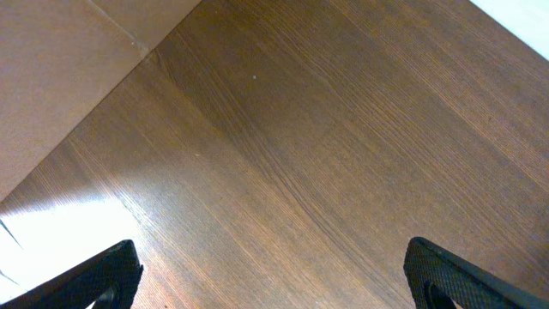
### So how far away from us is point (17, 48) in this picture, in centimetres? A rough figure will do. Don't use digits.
thirty-three centimetres

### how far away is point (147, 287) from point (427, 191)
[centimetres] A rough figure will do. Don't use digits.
forty-six centimetres

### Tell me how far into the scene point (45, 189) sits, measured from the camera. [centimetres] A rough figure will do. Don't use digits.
forty-eight centimetres

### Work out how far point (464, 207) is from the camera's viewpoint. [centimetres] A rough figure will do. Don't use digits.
forty centimetres

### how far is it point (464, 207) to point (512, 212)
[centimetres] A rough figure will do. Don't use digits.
seven centimetres

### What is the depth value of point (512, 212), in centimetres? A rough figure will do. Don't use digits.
forty centimetres

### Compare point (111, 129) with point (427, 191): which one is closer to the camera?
point (427, 191)

